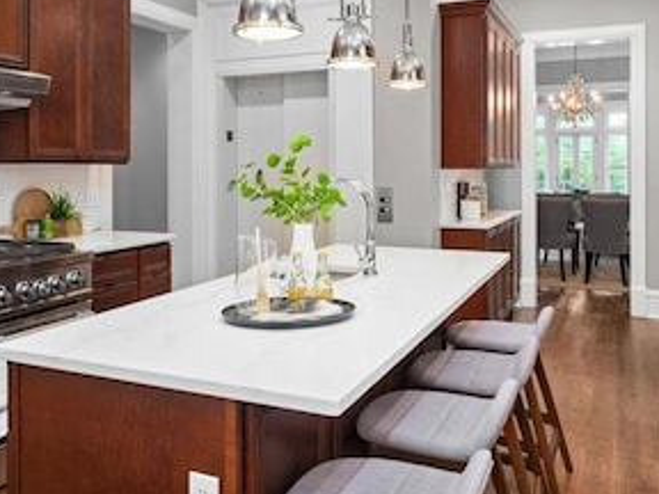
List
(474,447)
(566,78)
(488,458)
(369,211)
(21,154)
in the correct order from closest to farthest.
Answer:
(488,458) → (474,447) → (369,211) → (21,154) → (566,78)

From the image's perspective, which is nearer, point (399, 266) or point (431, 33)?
point (399, 266)

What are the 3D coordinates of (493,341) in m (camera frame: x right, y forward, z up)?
(0.65, 2.78, -0.36)

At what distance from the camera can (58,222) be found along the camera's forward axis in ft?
12.7

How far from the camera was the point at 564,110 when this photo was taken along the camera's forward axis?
28.0 feet

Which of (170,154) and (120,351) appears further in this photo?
(170,154)

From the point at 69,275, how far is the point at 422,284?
5.47 feet

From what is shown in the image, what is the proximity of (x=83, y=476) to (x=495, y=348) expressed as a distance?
5.59 feet

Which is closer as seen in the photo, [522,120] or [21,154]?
[21,154]

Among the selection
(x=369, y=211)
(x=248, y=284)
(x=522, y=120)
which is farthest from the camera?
(x=522, y=120)

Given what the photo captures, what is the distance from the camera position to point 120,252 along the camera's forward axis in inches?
146

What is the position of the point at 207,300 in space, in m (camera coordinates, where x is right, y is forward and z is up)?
(-0.41, 2.27, -0.17)

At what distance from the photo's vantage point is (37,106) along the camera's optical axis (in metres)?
3.45

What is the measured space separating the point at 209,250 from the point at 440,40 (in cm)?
237

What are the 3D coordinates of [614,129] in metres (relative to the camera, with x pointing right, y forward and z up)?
(4.45, 10.51, 1.87)

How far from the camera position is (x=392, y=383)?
256cm

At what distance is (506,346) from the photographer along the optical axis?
2764 mm

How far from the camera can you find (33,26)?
3.32 m

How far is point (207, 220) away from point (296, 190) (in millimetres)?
3283

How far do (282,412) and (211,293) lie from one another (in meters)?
0.77

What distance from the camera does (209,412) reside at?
1.50 m

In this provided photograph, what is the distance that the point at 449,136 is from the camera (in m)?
4.78

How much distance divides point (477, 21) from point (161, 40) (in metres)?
2.61
